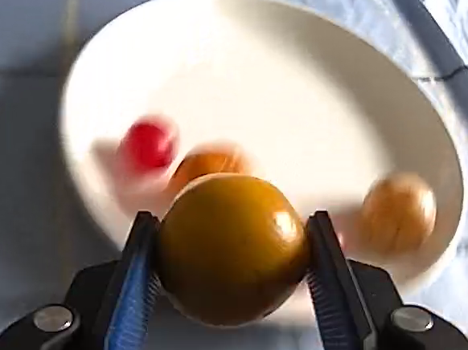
For a grab at the centre of this view, which way would the grab be too far relative to the tan round fruit located at x=396, y=219, right or left? -> left
Which way, right or left, should the tan round fruit located at x=396, y=219 be pushed, as seen from the camera, to bring it to the middle of the picture? -> left
If the dark yellow-orange round fruit located at x=231, y=237 were picked up and set down right beside the tan round fruit located at x=396, y=219, would it have moved mostly toward the camera or away from the camera? -> away from the camera
Would the tan round fruit located at x=396, y=219 take up more of the picture if it were relocated to the dark yellow-orange round fruit located at x=231, y=237's position? -> yes
